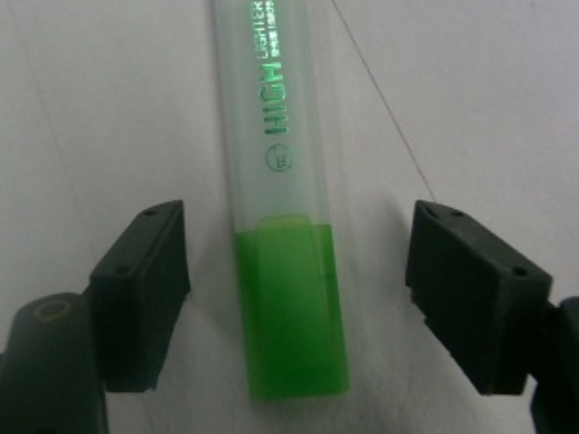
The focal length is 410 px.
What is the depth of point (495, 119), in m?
0.114
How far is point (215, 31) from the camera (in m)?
0.122
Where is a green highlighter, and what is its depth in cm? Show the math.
Position in the image: (280, 210)
Edge pixels: (232, 192), (323, 182)
Size in the image = sqrt((323 - 232)^2 + (192 - 182)^2) = 92 px
Real size ≈ 2.4 cm
Depth = focal length * real size / size in the image = 410 * 2.4 / 92 = 10.7 cm
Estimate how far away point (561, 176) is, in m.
0.111
